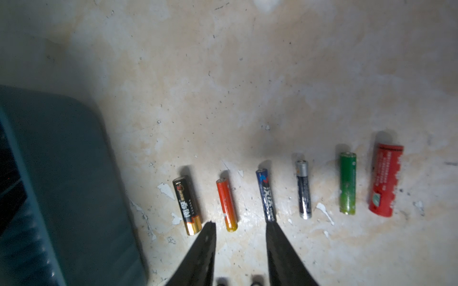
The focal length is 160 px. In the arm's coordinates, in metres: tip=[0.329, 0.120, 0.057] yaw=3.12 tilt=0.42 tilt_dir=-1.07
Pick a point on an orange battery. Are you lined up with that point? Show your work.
Orange battery: pixel (223, 182)
Going straight down, the gripper lands at: (251, 196)
Offset right in the image ≈ -0.023 m
Offset up in the image ≈ 0.014 m
Image right, in the arm's axes = (cos(yaw), sin(yaw)) = (cos(3.12), sin(3.12)) = (-1.000, 0.022)
Image up, in the arm's axes = (-sin(yaw), cos(yaw)) = (-0.022, -1.000)
Move = offset right × image right + offset up × image up = -0.023 × (-1.000, 0.022) + 0.014 × (-0.022, -1.000) = (0.023, -0.015) m
Target = tip + move = (0.329, 0.120) + (0.023, -0.015) = (0.352, 0.105) m
Length of the move = √(0.023² + (-0.015)²) = 0.027 m
Lined up (within 0.02 m)? 0.027 ≥ 0.02, so no
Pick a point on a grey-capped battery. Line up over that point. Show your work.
Grey-capped battery: pixel (301, 164)
Going straight down, the gripper lands at: (251, 196)
Offset right in the image ≈ 0.038 m
Offset up in the image ≈ 0.032 m
Image right, in the arm's axes = (cos(yaw), sin(yaw)) = (cos(3.12), sin(3.12)) = (-1.000, 0.022)
Image up, in the arm's axes = (-sin(yaw), cos(yaw)) = (-0.022, -1.000)
Move = offset right × image right + offset up × image up = 0.038 × (-1.000, 0.022) + 0.032 × (-0.022, -1.000) = (-0.039, -0.031) m
Target = tip + move = (0.329, 0.120) + (-0.039, -0.031) = (0.290, 0.089) m
Length of the move = √((-0.039)² + (-0.031)²) = 0.050 m
Lined up before the move (within 0.02 m)? 0.050 ≥ 0.02, so no
